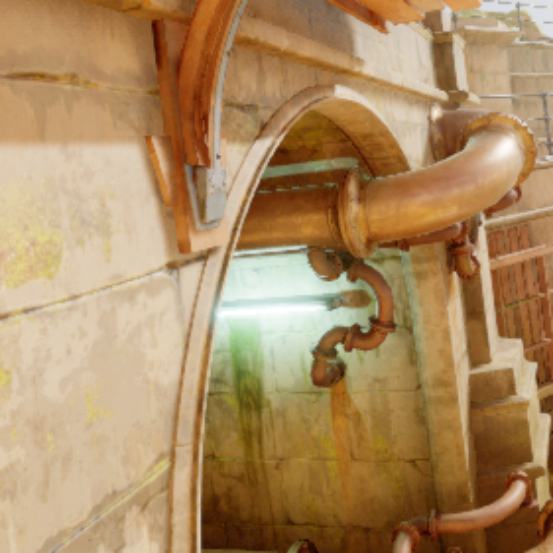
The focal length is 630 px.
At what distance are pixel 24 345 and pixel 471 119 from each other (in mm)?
4903

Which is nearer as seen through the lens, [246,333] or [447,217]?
[447,217]

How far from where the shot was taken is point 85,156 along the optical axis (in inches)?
78.9

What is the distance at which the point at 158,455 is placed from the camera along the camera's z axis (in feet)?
7.48

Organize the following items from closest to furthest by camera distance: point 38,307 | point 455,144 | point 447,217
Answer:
point 38,307
point 447,217
point 455,144

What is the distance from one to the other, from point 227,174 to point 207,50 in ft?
1.88

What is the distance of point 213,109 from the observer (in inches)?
91.5

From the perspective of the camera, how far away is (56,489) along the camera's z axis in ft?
6.30

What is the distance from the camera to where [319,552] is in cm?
704

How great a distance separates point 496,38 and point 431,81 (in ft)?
18.9

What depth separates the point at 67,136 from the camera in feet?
6.38

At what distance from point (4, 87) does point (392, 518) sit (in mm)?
5915

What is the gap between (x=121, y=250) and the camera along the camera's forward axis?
7.00 feet

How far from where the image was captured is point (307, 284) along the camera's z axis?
253 inches

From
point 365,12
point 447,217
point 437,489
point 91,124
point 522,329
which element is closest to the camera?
point 91,124

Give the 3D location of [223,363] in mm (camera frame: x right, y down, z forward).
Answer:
(-483, 850, 7152)

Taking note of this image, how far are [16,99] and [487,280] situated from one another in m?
6.13

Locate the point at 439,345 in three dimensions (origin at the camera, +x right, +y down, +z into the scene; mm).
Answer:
(1553, 628, 5905)

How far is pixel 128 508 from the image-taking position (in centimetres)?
216

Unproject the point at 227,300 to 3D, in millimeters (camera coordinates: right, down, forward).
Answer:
(-446, 193, 6909)

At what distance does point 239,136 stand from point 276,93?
1.53 ft

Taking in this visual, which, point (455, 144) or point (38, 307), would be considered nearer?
point (38, 307)

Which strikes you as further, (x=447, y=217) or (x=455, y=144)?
(x=455, y=144)
